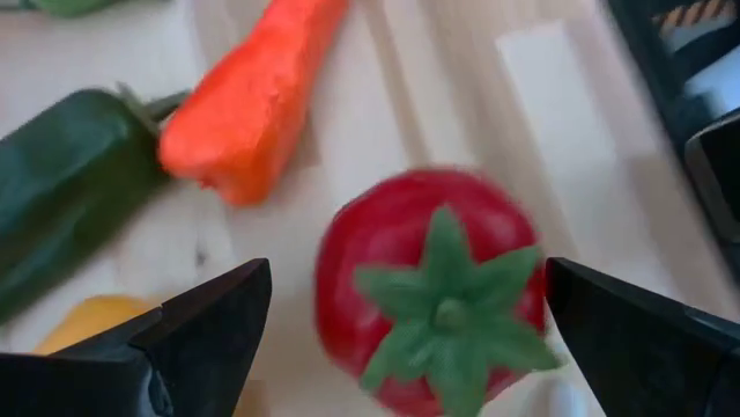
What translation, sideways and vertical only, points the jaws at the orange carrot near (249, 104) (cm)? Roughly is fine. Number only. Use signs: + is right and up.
-5, +5
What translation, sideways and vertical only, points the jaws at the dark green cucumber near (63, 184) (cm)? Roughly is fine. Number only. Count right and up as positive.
-11, +2
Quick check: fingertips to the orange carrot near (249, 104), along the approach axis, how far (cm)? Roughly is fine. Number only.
3
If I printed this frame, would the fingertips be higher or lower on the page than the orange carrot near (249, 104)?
lower
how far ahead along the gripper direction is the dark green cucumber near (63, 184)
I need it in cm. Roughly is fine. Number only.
2
